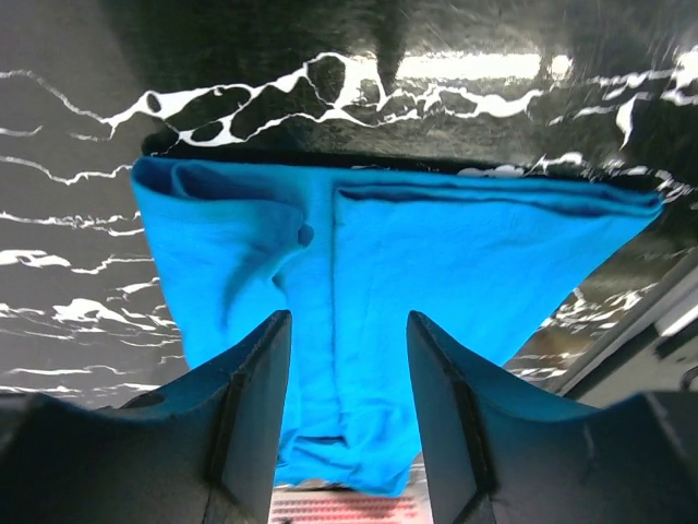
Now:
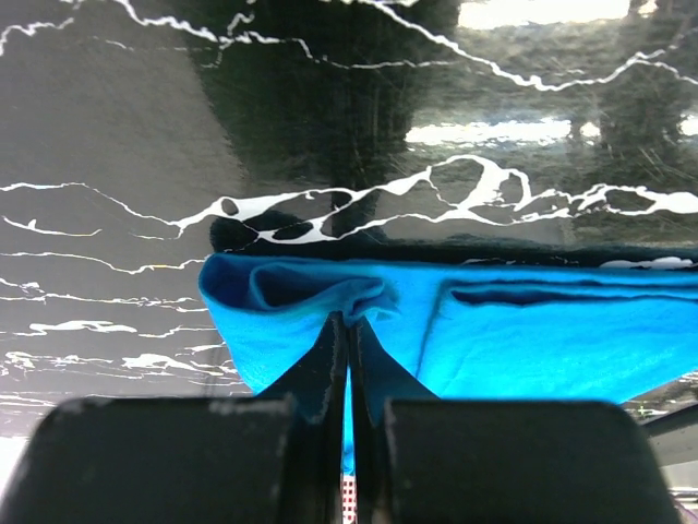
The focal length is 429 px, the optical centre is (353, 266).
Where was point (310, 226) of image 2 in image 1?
[221, 126]
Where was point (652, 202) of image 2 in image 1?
[475, 104]
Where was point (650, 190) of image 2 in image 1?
[470, 91]
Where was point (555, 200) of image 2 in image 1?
[405, 100]
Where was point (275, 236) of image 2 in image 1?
[193, 137]
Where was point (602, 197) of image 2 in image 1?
[438, 97]
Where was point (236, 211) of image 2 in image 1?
[159, 107]
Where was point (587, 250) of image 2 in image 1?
[442, 156]
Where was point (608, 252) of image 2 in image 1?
[458, 159]
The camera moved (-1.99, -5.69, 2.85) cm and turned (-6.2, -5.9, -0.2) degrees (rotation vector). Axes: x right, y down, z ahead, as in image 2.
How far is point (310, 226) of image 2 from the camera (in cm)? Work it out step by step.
Same point in image 1: (221, 126)
Lens distortion: small
Without the rotation = (221, 126) rotated by (6.2, 5.9, 0.2) degrees = (264, 77)
Parallax in y = 77 − 226 = -149 px
Pixels from centre = 77 − 266 = -189 px
Depth = (focal length × move down − pixels from centre × move ahead) / parallax = (429 × (-5.69) − (-189) × 2.85) / (-149) = (-2441.01 − (-538.65)) / (-149) = -1902.36 / (-149) = 12.8 cm
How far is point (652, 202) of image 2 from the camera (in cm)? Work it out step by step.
Same point in image 1: (475, 104)
Lens distortion: small
Without the rotation = (475, 104) rotated by (6.2, 5.9, 0.2) degrees = (533, 42)
Parallax in y = 42 − 202 = -160 px
Pixels from centre = 42 − 266 = -224 px
Depth = (focal length × move down − pixels from centre × move ahead) / parallax = (429 × (-5.69) − (-224) × 2.85) / (-160) = (-2441.01 − (-638.4)) / (-160) = -1802.61 / (-160) = 11.3 cm
